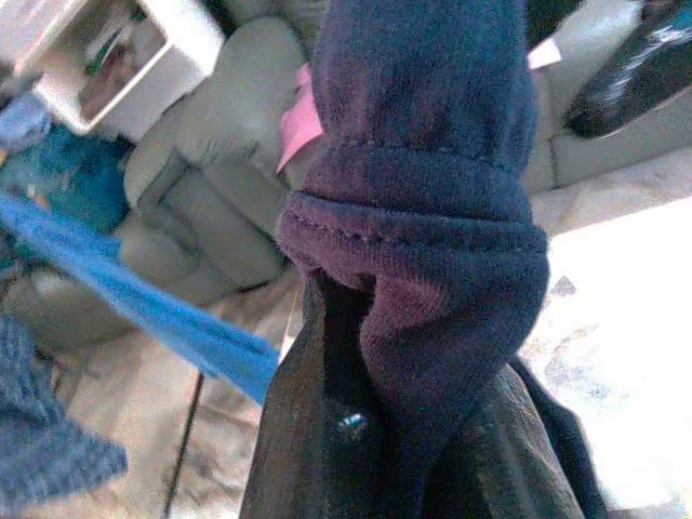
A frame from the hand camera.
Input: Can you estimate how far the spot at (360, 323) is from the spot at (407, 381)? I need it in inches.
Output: 0.5 inches.
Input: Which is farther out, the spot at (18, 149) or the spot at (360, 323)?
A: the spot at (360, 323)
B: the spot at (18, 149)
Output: B
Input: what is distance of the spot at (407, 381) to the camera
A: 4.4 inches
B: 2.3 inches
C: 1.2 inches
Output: B
